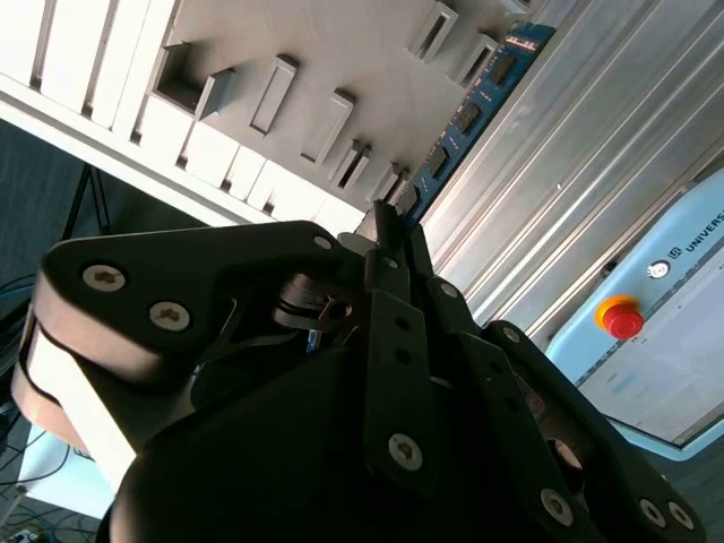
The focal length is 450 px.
<question>Which sits further from the lens, point (62,318) or the holder plate @ (316,45)? Reply in plain English.</question>
<answer>That would be the holder plate @ (316,45).</answer>
<question>I want to know how far point (636,218) is from the camera. No need to be exact. Reply in plain English.</question>
<answer>Roughly 38 cm.</answer>
<question>Which is the far one, point (272,312) or point (540,148)? Reply in plain English.</question>
<answer>That would be point (540,148).</answer>
<question>Less than 20 cm between the lens and point (509,387)? Reply YES or NO.</question>
<answer>YES</answer>
